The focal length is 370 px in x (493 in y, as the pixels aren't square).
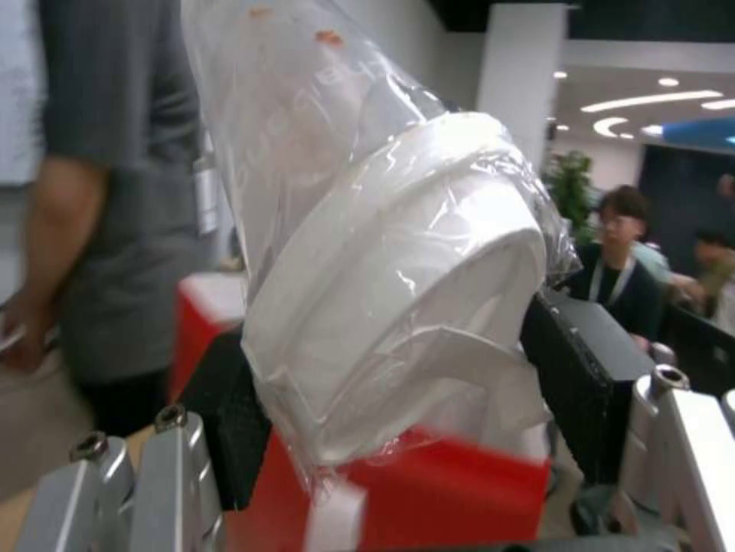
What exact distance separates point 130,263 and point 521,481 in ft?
2.284

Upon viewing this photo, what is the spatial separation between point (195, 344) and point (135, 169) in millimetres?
483

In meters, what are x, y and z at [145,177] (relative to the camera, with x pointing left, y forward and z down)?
(0.397, 0.648, -0.134)

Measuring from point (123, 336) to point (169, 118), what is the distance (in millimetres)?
311

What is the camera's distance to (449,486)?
0.605ft

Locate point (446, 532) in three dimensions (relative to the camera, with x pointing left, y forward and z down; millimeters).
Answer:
(-40, 191, 98)

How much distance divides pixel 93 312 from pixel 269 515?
0.571m

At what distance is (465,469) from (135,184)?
0.668 meters

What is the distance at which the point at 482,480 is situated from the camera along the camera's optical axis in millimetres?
178

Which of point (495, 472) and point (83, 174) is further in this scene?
point (83, 174)

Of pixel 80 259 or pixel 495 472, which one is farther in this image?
pixel 80 259

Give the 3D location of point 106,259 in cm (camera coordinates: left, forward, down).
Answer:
(45.7, 63.2, -2.5)

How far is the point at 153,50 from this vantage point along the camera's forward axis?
62.8 centimetres

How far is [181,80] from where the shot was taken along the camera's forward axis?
2.222ft

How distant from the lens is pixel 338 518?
0.559 ft

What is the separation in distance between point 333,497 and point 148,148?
678mm

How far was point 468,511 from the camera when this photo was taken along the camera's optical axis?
7.26 inches

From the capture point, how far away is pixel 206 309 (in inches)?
10.44

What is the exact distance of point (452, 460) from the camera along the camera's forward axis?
0.593 feet

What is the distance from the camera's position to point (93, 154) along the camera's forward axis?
57.4cm
